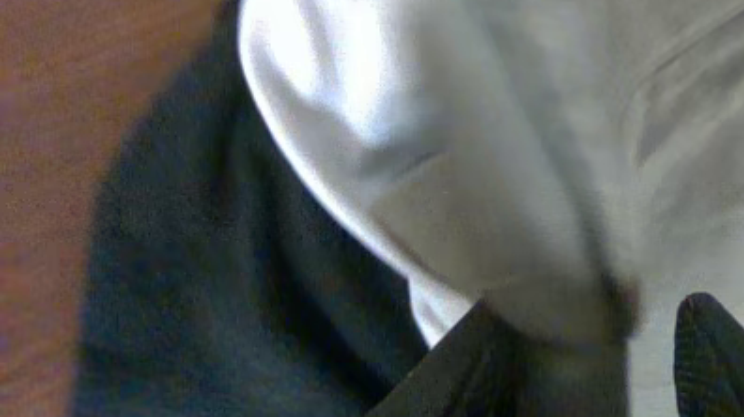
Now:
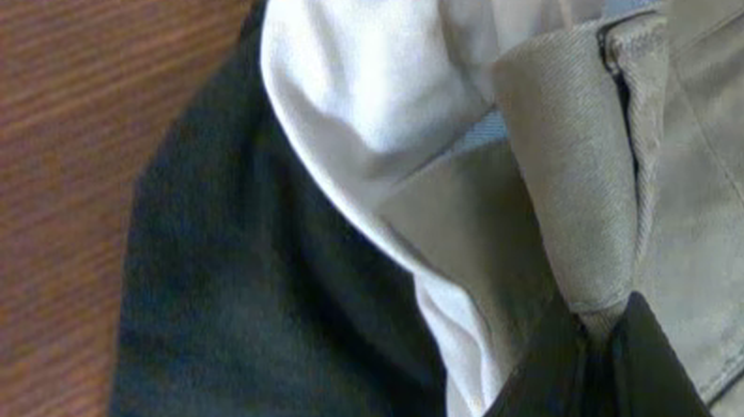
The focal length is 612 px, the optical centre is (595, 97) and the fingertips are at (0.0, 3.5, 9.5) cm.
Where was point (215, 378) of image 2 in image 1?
[187, 398]
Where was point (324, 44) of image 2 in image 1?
[310, 26]
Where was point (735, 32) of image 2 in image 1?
out of view
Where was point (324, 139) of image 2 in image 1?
[310, 133]
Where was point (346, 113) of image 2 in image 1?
[336, 102]
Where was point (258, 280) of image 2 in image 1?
[236, 288]
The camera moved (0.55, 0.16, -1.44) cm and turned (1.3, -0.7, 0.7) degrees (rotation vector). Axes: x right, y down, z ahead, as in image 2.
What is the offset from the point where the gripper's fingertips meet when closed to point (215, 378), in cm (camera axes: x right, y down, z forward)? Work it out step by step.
In image 1: (187, 398)
Lens distortion: small
Corrected for the turn = (187, 398) rotated by (-1.3, 0.7, -0.7) degrees = (197, 418)
Disparity in y = 418 - 378 = 40 px
Pixels from centre = 418 - 97 = 321 px
Depth = (focal length * move down - pixels from centre * move ahead) / disparity = (612 * 0.16 - 321 * (-1.44)) / 40 = (97.92 - (-462.24)) / 40 = 560.16 / 40 = 14.0 cm
Right of the camera = (x - centre x) * depth / focal length = (215 - 595) * 14.0 / 612 = -8.7 cm
Down from the camera = (y - centre y) * depth / focal length = (378 - 97) * 14.0 / 612 = 6.4 cm
From the fingertips = (right, down, depth) - fingertips = (-8.7, 6.4, 14.0) - (0.0, 3.5, 9.5) = (-8.7, 2.9, 4.5) cm
Is that point where the fingertips would close? no
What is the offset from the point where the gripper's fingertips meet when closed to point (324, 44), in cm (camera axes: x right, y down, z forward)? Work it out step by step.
In image 1: (310, 26)
Lens distortion: small
Corrected for the turn = (310, 26) rotated by (-1.3, 0.7, -0.7) degrees = (319, 44)
Disparity in x = 319 - 324 = -5 px, too small to triangulate
Estimated depth ≈ 14.3 cm
Right of the camera = (x - centre x) * depth / focal length = (324 - 595) * 14.3 / 612 = -6.3 cm
Down from the camera = (y - centre y) * depth / focal length = (44 - 97) * 14.3 / 612 = -1.2 cm
From the fingertips = (right, down, depth) - fingertips = (-6.3, -1.2, 14.3) - (0.0, 3.5, 9.5) = (-6.3, -4.7, 4.8) cm
Is that point where the fingertips would close? no
